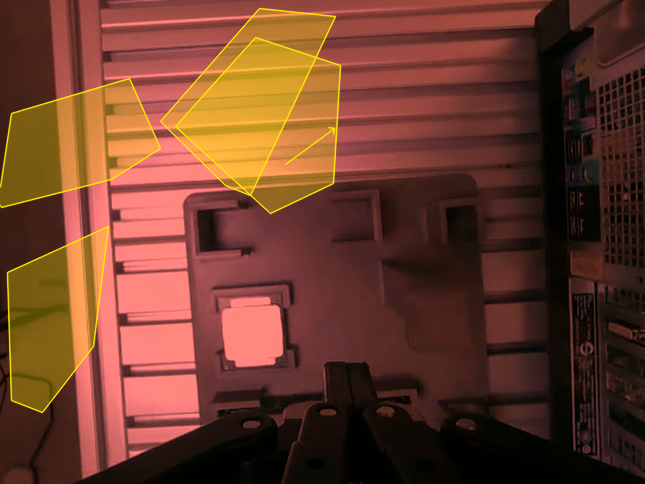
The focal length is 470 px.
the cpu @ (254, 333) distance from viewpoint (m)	0.331
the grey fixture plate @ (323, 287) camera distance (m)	0.346
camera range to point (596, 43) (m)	0.288
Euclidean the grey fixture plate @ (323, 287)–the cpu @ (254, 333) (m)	0.061
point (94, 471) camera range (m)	0.350
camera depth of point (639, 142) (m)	0.259
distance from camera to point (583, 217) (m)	0.315
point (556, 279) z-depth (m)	0.345
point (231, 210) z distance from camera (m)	0.343
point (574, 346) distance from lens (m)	0.337
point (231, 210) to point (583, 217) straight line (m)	0.243
